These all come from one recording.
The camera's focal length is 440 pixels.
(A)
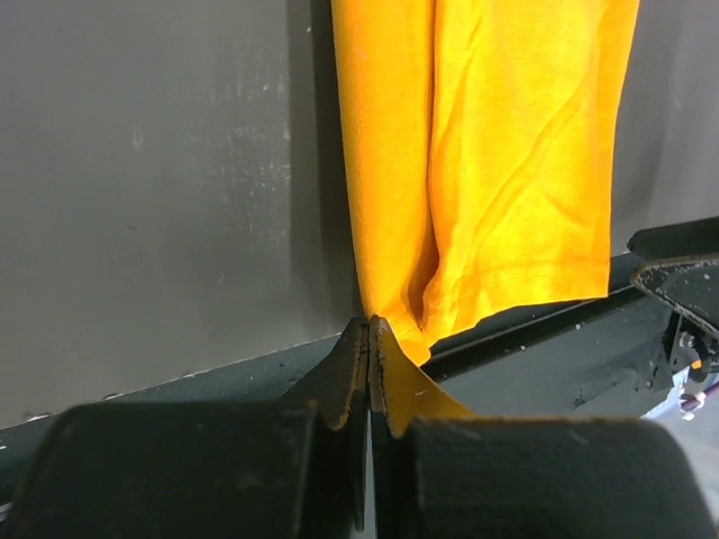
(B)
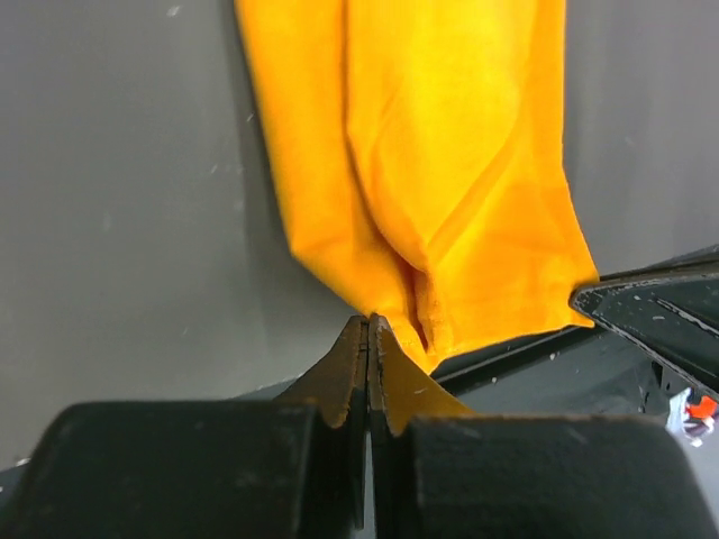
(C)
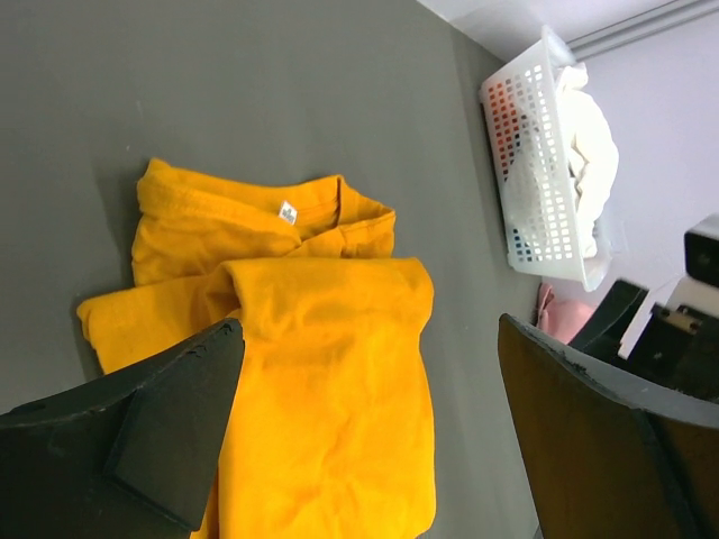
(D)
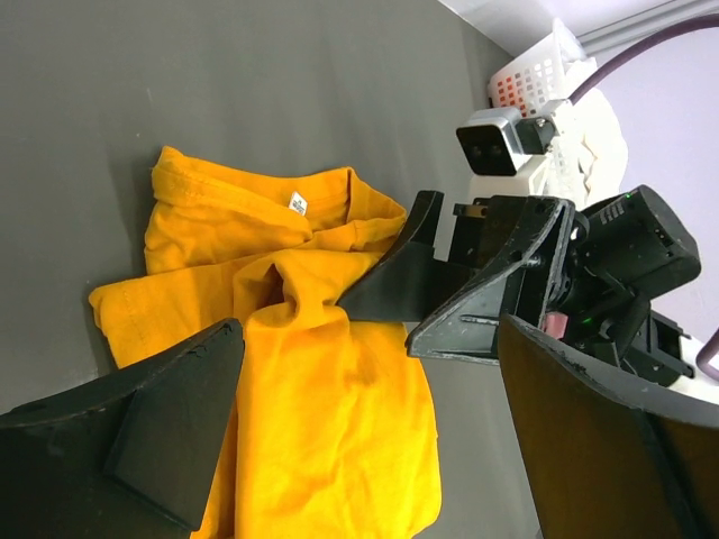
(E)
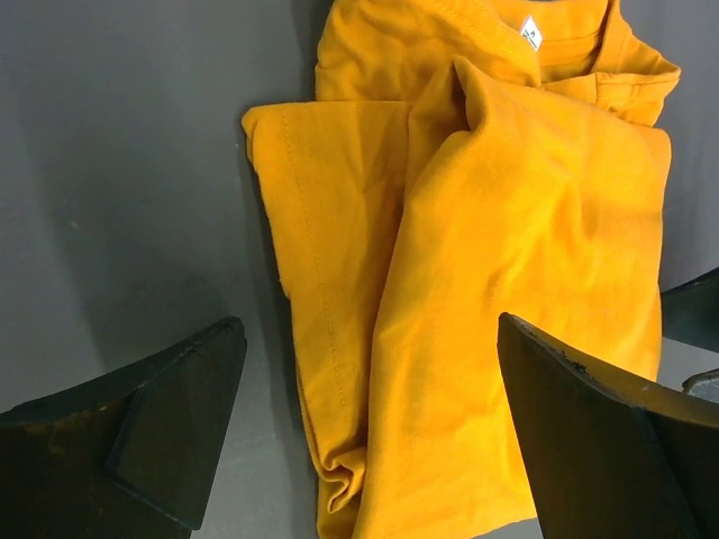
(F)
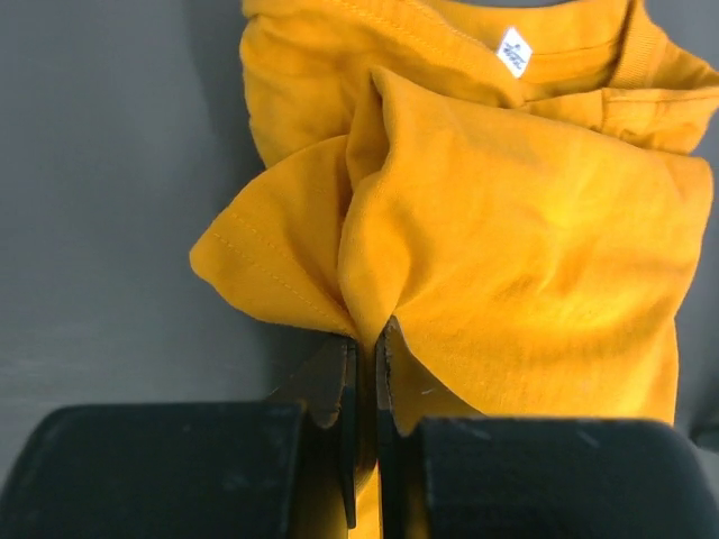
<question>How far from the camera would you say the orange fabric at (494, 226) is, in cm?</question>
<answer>Approximately 14.1 cm.</answer>
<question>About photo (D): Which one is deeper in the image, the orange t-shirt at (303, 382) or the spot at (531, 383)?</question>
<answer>The orange t-shirt at (303, 382) is further.</answer>
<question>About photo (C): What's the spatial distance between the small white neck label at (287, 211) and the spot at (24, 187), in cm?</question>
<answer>Somewhere around 13.3 cm.</answer>
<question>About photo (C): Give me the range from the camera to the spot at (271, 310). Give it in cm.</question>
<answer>20.8 cm, roughly.</answer>
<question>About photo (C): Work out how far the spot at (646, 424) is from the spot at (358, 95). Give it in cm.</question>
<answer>About 36.0 cm apart.</answer>
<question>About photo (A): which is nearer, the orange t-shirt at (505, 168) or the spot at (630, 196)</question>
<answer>That would be the orange t-shirt at (505, 168).</answer>
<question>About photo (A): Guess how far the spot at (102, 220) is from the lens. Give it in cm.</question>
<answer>The spot at (102, 220) sits about 12.1 cm away.</answer>
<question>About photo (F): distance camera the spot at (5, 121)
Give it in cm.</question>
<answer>The depth is 11.6 cm.</answer>
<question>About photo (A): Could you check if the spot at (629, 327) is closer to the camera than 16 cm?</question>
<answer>no</answer>
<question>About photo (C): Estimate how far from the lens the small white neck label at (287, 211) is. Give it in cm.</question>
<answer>I'd say 27.3 cm.</answer>
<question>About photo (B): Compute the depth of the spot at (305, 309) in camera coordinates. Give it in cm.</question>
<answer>It's about 19.0 cm away.</answer>
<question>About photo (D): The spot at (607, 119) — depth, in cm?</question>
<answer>Maybe 64.8 cm.</answer>
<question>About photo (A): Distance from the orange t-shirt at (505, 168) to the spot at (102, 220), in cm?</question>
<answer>About 15.0 cm.</answer>
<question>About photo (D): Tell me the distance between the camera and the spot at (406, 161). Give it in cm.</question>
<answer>Roughly 41.1 cm.</answer>
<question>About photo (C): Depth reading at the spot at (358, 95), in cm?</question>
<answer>It's roughly 37.8 cm from the lens.</answer>
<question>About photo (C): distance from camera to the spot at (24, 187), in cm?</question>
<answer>Maybe 17.6 cm.</answer>
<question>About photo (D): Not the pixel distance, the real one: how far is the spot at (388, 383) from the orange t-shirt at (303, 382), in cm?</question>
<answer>Just about 7.3 cm.</answer>
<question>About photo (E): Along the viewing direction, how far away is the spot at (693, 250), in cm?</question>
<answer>The depth is 32.3 cm.</answer>
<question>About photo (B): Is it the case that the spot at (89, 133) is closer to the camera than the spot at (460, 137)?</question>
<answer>yes</answer>
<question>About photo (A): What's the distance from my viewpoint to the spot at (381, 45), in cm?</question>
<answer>The depth is 13.7 cm.</answer>
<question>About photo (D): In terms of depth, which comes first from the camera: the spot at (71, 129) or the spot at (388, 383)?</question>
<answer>It looks like the spot at (71, 129) is nearer.</answer>
